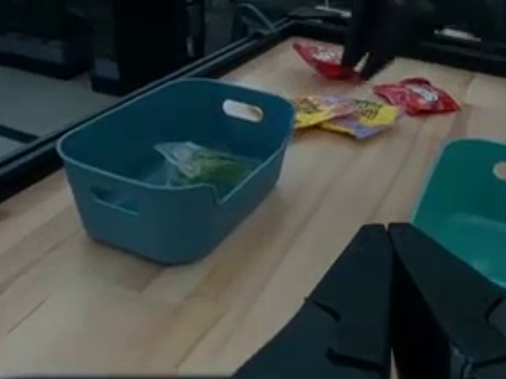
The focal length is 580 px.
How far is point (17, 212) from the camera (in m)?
0.374
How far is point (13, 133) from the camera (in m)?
2.236
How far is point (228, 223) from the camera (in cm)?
36.4
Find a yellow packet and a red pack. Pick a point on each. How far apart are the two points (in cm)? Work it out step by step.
Yellow packet: at (377, 115), depth ≈ 56.7 cm
Red pack: at (413, 94), depth ≈ 61.6 cm
Difference across the image ≈ 4.9 cm
Depth difference = 61.6 - 56.7 = 4.9 cm
Distance = √(difference across the image² + depth difference²) = √(4.9² + 4.9²) = 6.9 cm
